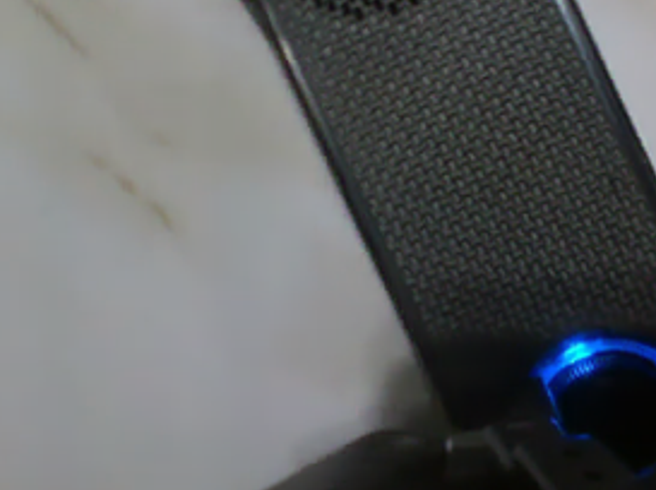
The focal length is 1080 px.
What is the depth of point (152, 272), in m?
0.275
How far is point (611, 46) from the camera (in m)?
0.275
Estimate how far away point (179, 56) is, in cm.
27.6
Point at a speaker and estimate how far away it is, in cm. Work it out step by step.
Position in the image: (527, 234)
Edge pixels: (321, 141), (581, 22)
Size in pixels = sqrt((581 - 321)^2 + (141 - 22)^2) = 286 px
Physical size ≈ 5.9 cm
Depth = focal length * physical size / size in pixels = 1080 * 5.9 / 286 = 22.3 cm
